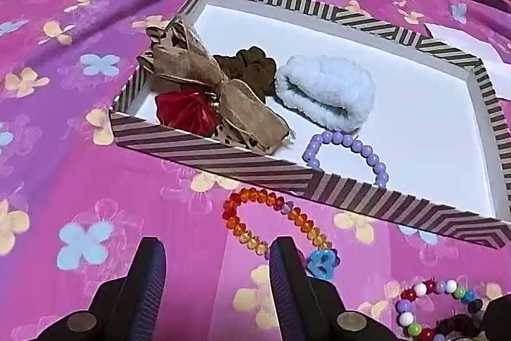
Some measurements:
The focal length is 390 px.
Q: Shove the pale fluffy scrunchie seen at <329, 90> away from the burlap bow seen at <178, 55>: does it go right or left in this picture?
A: right
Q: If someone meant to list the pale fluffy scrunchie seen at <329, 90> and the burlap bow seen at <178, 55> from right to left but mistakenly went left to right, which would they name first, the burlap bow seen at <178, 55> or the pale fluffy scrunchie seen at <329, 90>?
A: the burlap bow
